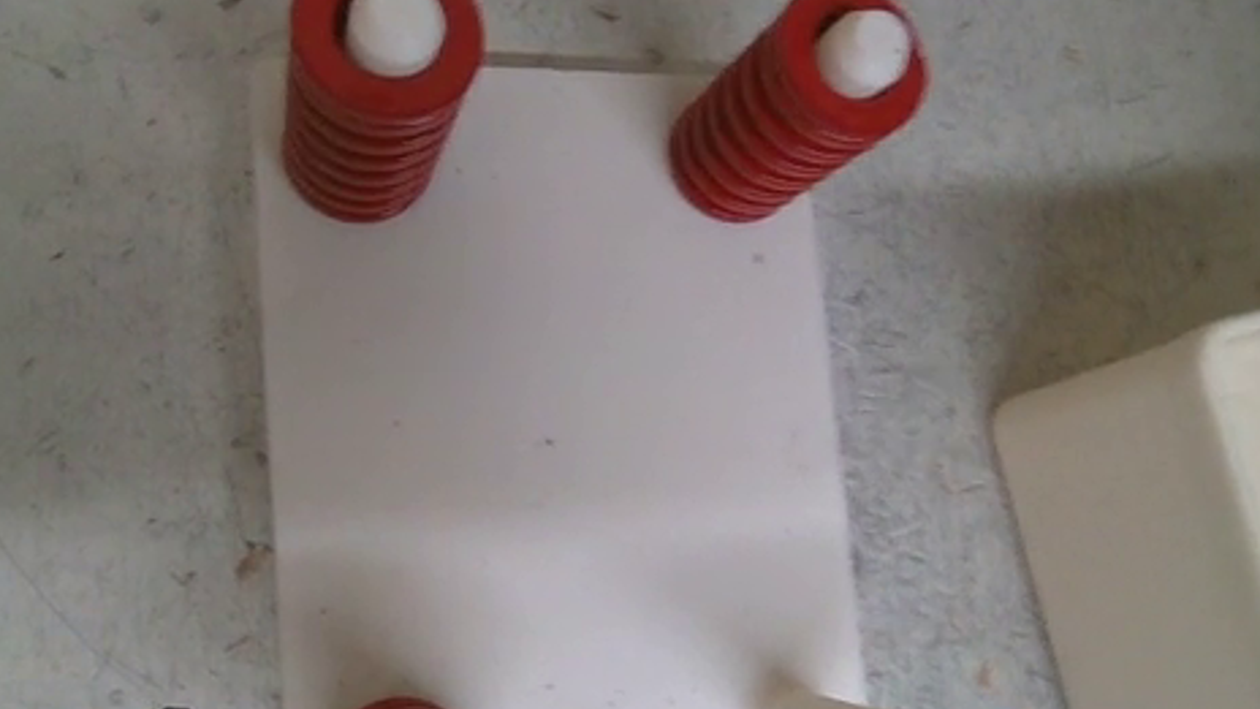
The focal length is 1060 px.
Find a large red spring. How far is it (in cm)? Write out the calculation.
Location: (767, 131)
Endpoints: (743, 52), (849, 158)
Apparent span = √((849 − 743)² + (158 − 52)²) = 150 px
Real span ≈ 2.8 cm
Distance from the camera = focal length × real span ÷ apparent span = 1060 × 2.8 ÷ 150 = 19.8 cm
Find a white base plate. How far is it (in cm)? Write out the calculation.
Location: (555, 476)
Endpoints: (273, 474), (834, 431)
Apparent span = √((834 − 273)² + (474 − 431)²) = 563 px
Real span ≈ 11.8 cm
Distance from the camera = focal length × real span ÷ apparent span = 1060 × 11.8 ÷ 563 = 22.2 cm
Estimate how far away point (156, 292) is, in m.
0.208
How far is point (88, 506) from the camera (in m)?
0.199
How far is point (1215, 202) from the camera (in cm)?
29.3
